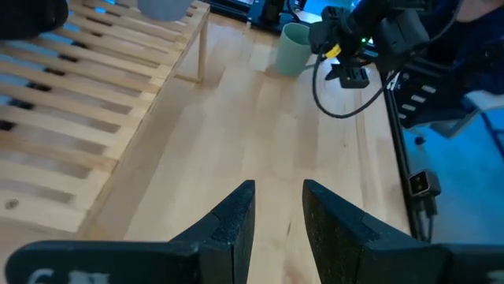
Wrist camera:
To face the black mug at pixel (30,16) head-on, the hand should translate 25.3cm to the left and 9.2cm up.
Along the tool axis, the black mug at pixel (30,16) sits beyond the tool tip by 20.7cm.
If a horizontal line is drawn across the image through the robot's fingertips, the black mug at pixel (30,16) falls above it.
